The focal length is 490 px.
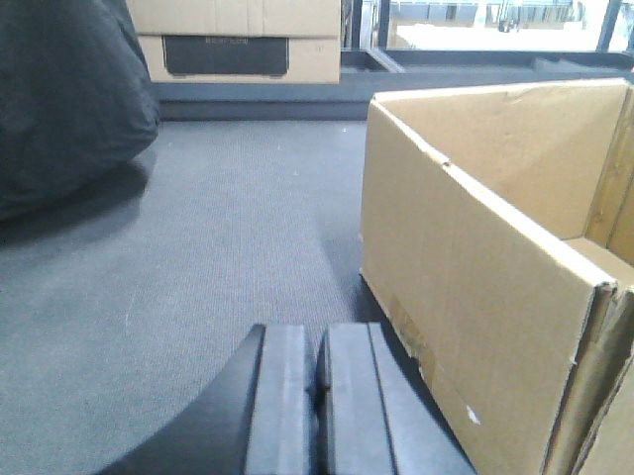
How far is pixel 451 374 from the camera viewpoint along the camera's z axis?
1.170 ft

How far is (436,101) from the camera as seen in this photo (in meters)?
0.49

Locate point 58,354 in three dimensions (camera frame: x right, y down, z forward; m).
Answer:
(-0.214, 0.121, 0.432)

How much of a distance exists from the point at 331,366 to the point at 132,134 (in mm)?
594

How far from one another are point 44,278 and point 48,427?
215 millimetres

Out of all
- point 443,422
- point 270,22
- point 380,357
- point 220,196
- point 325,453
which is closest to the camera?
point 325,453

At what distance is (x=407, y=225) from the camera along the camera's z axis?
0.40 meters

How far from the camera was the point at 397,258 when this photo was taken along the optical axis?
1.414ft

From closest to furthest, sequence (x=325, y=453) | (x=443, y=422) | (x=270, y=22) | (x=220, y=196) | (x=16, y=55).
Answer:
(x=325, y=453), (x=443, y=422), (x=16, y=55), (x=220, y=196), (x=270, y=22)

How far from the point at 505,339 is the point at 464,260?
5.5 cm

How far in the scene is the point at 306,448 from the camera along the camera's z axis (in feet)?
0.23

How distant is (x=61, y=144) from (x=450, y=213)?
0.46m

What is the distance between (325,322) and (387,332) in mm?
67

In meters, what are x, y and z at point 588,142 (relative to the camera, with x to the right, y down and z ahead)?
(0.327, -0.086, 0.568)

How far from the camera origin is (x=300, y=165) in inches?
33.06

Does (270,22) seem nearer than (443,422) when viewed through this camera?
No

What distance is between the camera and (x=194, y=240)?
0.61 metres

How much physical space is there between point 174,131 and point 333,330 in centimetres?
94.7

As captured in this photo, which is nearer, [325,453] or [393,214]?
[325,453]

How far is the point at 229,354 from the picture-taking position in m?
0.44

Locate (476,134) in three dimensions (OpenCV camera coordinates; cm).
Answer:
(18.3, -8.8, 52.1)

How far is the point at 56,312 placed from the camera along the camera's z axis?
1.587 feet

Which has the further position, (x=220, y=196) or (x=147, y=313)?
(x=220, y=196)
